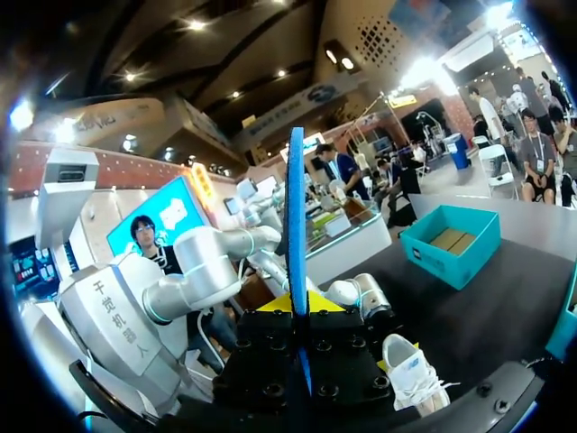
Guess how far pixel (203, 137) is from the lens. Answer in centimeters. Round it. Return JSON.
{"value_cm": 463}
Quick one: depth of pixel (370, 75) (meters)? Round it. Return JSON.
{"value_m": 4.68}
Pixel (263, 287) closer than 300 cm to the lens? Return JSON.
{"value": true}
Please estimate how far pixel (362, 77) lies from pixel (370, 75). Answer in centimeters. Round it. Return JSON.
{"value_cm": 30}
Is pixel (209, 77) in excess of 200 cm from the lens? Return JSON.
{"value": true}
